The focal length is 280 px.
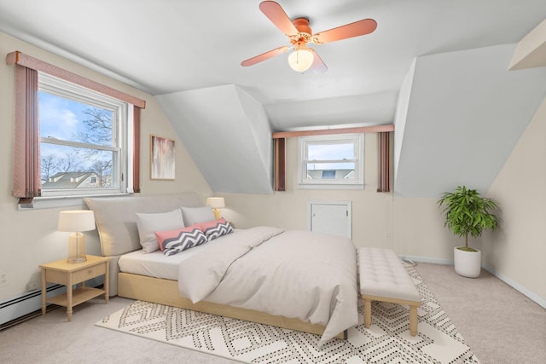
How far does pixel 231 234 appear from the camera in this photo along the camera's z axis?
364cm

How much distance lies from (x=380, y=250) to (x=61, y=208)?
11.5 feet

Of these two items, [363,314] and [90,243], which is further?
[90,243]

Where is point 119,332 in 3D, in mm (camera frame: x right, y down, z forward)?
(-1265, 1233, 2285)

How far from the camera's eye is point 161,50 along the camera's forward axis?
8.98 feet

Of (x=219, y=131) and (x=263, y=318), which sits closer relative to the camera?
(x=263, y=318)

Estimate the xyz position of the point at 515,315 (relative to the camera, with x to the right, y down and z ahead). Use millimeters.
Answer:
(2271, 1253, 2604)

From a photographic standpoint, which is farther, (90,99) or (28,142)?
(90,99)

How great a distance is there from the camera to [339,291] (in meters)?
2.07

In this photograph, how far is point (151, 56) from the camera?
2.86m

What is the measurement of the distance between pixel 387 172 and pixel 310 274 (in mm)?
2854

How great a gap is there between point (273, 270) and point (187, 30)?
2.17m

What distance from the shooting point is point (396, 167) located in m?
4.14

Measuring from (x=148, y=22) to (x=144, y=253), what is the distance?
219 cm

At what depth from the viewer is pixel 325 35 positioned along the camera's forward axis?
1.98m

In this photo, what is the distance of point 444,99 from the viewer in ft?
10.3

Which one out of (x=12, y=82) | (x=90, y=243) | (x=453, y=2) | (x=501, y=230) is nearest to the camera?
(x=453, y=2)

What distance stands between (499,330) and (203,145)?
428cm

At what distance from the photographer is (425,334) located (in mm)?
2260

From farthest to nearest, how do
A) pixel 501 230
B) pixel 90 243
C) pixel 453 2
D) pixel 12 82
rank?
pixel 501 230 → pixel 90 243 → pixel 12 82 → pixel 453 2

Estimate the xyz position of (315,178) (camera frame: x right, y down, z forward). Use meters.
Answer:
(0.77, -0.06, 5.07)

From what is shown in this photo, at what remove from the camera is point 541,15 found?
212 cm

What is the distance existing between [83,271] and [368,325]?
2.58 metres
